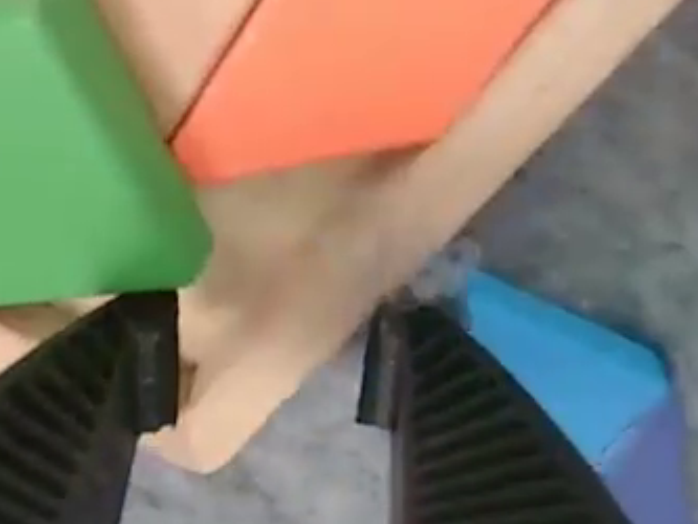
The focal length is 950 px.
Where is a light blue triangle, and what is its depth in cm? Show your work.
Pixel: (594, 378)
Endpoints: (490, 275), (637, 422)
Size in the image = √((637 − 490)² + (422 − 275)²) = 208 px
True size ≈ 2.9 cm
Distance from the camera = focal length × true size ÷ size in the image = 950 × 2.9 ÷ 208 = 13.2 cm
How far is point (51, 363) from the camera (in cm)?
10.4
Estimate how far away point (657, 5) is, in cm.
9.7
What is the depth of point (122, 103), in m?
0.10
